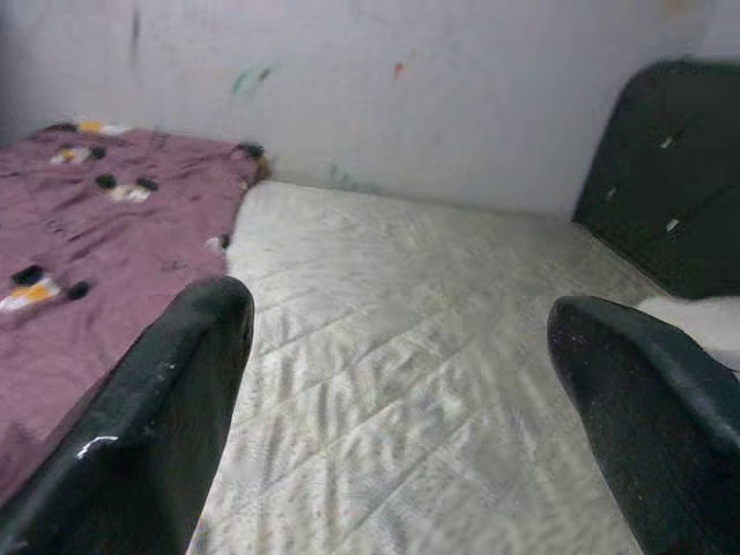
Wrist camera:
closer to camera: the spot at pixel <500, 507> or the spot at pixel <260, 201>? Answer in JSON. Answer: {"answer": "spot at pixel <500, 507>"}
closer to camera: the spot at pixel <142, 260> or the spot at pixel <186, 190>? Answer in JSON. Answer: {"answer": "spot at pixel <142, 260>"}
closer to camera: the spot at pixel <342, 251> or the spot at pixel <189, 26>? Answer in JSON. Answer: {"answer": "spot at pixel <342, 251>"}
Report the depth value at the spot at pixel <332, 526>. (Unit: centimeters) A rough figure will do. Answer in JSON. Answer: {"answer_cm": 49}
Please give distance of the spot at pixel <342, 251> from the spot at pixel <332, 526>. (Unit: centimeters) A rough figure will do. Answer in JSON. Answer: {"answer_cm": 68}
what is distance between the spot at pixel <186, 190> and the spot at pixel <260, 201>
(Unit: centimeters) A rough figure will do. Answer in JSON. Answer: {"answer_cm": 19}
